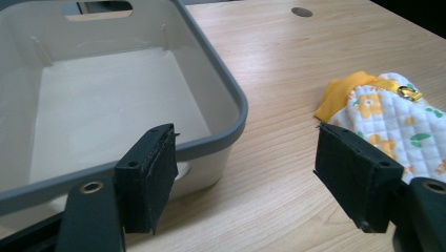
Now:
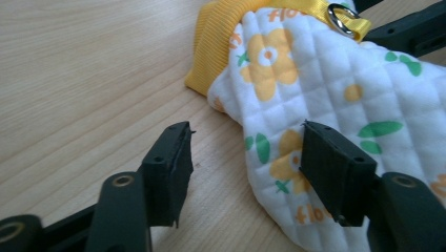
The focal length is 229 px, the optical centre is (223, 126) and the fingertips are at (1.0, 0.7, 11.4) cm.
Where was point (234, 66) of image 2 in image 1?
[350, 106]
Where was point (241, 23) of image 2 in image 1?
[354, 90]
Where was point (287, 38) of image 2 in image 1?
[378, 97]
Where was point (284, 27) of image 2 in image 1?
[377, 93]
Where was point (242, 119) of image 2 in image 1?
[353, 124]
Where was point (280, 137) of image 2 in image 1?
[370, 135]
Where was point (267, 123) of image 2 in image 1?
[364, 127]
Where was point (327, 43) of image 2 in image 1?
[399, 101]
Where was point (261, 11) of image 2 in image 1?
[365, 86]
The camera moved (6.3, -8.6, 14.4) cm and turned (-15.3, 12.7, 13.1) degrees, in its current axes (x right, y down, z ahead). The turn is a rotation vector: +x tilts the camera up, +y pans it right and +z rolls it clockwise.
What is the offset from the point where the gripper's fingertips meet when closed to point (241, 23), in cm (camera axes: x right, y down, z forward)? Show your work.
Match in image 1: (354, 90)
Lens distortion: too large to triangulate
Estimated depth: about 11.9 cm
Right of the camera = (x - centre x) * depth / focal length = (241 - 223) * 11.9 / 229 = 0.9 cm
Down from the camera = (y - centre y) * depth / focal length = (23 - 126) * 11.9 / 229 = -5.4 cm
From the fingertips = (right, down, depth) - fingertips = (0.9, -5.4, 11.9) - (1.0, 0.7, 11.4) = (-0.1, -6.1, 0.5) cm
Is that point where the fingertips would close? no
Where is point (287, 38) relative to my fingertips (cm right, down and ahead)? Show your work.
Match in image 1: (378, 97)
Lens distortion: small
Without the rotation = (378, 97) rotated by (15.3, -12.7, -13.1) degrees = (306, 10)
Shift in y = 10 - 38 = -28 px
Pixels from centre = 10 - 126 = -116 px
Depth = (focal length * move down - pixels from centre * move ahead) / shift = (229 * (-8.6) - (-116) * 14.4) / (-28) = (-1969.4 - (-1670.4)) / (-28) = -299 / (-28) = 10.7 cm
Right of the camera = (x - centre x) * depth / focal length = (287 - 223) * 10.7 / 229 = 3.0 cm
Down from the camera = (y - centre y) * depth / focal length = (38 - 126) * 10.7 / 229 = -4.1 cm
From the fingertips = (right, down, depth) - fingertips = (3.0, -4.1, 10.7) - (1.0, 0.7, 11.4) = (2.0, -4.8, -0.7) cm
Is that point where the fingertips would close? no
